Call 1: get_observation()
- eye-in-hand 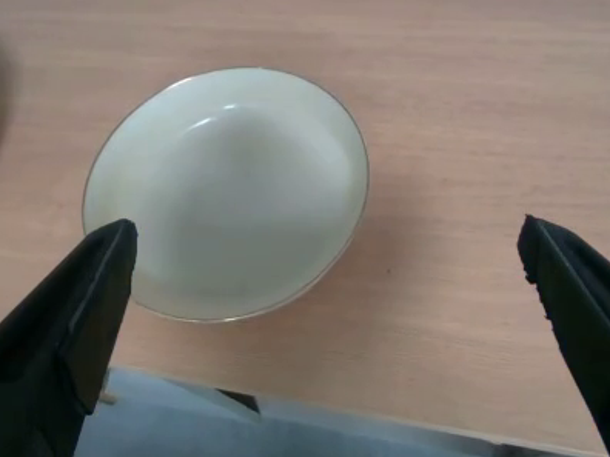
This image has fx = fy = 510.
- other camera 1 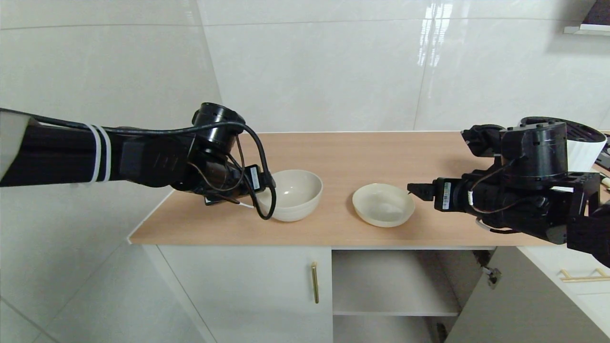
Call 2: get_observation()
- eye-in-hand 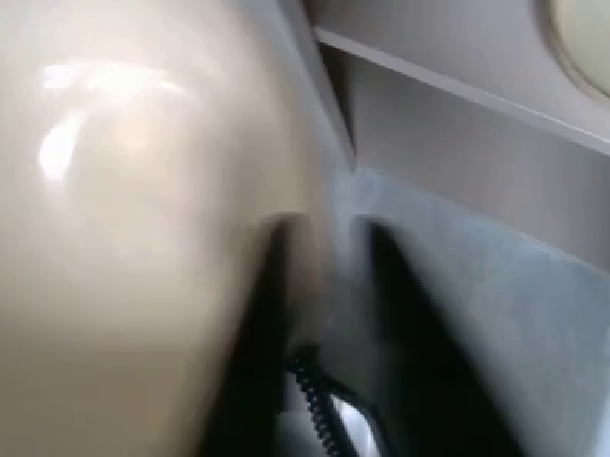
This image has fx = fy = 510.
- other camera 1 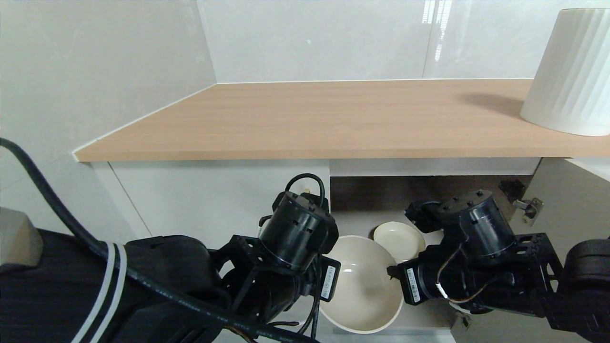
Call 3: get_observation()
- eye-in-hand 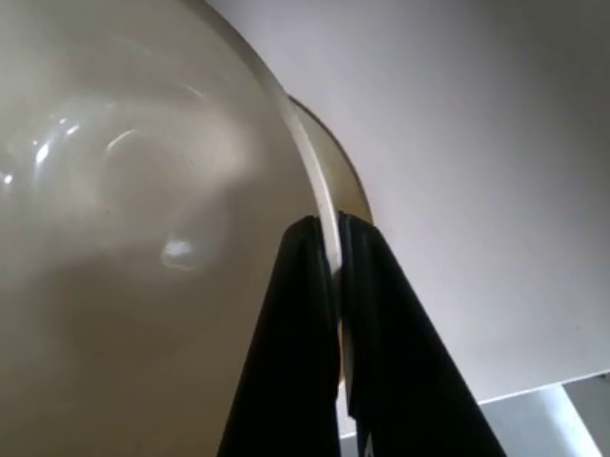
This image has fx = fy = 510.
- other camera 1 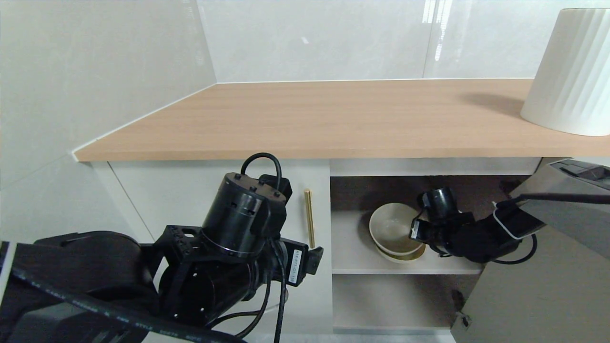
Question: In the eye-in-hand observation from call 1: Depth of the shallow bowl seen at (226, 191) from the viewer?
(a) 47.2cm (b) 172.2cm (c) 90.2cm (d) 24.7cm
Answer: (d)

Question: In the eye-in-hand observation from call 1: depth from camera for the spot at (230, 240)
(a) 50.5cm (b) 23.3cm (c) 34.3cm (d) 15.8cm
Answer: (b)

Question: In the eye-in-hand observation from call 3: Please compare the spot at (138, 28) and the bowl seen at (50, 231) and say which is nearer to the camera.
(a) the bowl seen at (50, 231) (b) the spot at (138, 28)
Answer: (b)

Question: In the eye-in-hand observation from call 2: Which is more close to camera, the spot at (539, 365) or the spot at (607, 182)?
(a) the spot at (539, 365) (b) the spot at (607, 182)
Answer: (b)

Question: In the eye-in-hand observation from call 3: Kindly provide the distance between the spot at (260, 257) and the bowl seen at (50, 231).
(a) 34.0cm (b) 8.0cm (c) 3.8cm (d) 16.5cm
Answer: (b)

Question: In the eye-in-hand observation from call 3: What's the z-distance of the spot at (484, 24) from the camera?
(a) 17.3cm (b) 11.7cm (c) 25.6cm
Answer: (a)

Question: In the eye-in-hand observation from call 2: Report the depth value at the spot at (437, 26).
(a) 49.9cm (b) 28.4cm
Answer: (b)

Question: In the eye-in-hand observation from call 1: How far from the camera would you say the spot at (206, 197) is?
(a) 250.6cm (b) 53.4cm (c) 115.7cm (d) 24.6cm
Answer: (d)

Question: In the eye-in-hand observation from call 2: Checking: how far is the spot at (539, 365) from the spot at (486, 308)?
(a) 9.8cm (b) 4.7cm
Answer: (a)

